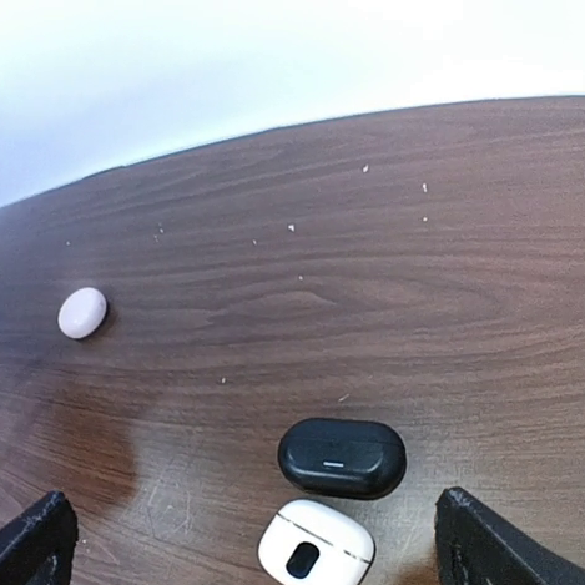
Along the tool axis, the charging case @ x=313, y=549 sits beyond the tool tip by 0.05 m.
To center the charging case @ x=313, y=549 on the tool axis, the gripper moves 0.03 m right and 0.09 m down.
